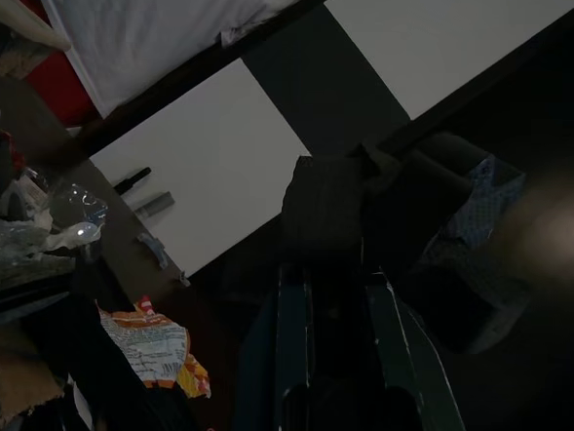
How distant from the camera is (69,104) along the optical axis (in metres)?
0.97

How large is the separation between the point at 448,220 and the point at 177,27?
1007mm

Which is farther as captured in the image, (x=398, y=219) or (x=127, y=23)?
(x=127, y=23)

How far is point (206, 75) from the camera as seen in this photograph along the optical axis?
0.94m

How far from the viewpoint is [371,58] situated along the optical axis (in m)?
0.99

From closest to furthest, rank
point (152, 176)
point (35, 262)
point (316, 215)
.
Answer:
point (316, 215) → point (35, 262) → point (152, 176)

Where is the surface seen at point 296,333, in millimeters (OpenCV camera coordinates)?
(2, 22, 75)

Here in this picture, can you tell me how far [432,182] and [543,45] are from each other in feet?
3.94

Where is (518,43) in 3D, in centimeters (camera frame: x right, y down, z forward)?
(60.5, -44.9, 102.8)

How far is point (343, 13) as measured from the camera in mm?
991

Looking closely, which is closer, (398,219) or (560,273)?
(398,219)

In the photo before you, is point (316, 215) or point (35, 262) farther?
point (35, 262)

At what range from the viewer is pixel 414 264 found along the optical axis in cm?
12.1

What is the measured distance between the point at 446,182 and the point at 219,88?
2.976 feet

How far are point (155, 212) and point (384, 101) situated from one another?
2.010ft

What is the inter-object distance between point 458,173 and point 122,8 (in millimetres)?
1088

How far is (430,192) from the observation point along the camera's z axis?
0.11 m

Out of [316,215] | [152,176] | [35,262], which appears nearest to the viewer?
[316,215]

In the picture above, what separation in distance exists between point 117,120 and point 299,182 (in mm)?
928

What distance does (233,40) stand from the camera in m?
0.99

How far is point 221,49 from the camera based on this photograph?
3.232ft

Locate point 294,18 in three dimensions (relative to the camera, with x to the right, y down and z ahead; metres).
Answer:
(0.020, -0.502, 1.004)

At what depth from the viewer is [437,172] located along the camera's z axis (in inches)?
4.34
